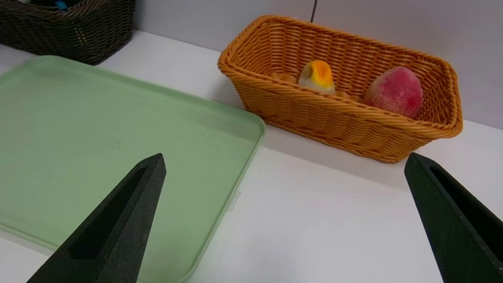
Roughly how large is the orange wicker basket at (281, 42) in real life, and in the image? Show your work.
Actual size: about 28.9 cm
Edges: (219, 58), (462, 123)
Size in the image = sqrt((462 - 219)^2 + (123 - 58)^2) = 252 px
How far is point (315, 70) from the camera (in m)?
0.449
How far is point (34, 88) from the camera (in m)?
0.441
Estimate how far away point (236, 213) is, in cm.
34.0
